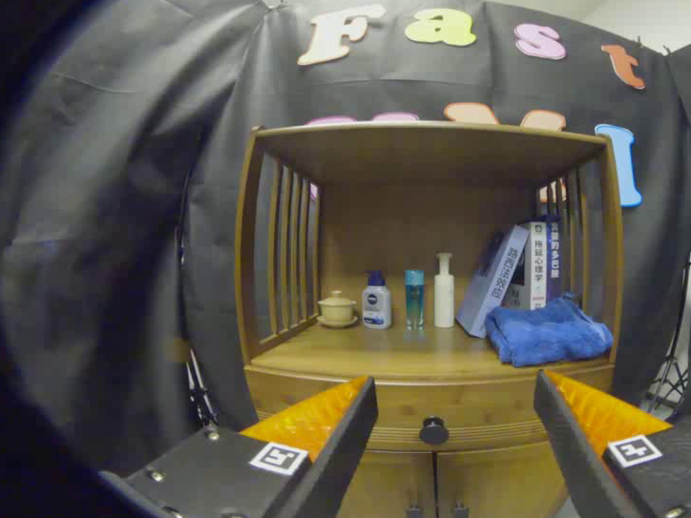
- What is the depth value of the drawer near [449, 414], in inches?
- 13.7 in
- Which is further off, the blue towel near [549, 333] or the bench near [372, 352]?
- The bench
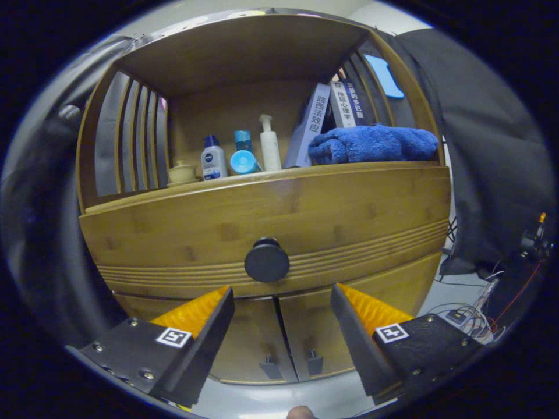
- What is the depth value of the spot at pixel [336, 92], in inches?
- 15.6 in
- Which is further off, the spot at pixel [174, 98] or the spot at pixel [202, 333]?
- The spot at pixel [174, 98]
